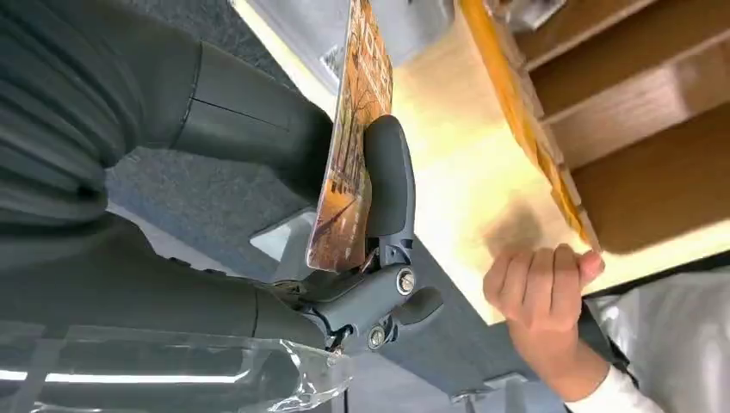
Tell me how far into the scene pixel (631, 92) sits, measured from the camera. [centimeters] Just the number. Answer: 20.4
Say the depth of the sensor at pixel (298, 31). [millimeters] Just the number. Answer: 200
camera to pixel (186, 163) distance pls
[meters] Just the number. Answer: 1.150
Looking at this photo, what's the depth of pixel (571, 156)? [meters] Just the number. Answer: 0.225
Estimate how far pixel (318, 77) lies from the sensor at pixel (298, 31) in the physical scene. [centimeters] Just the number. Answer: 3.0
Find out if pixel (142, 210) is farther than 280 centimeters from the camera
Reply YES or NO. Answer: NO
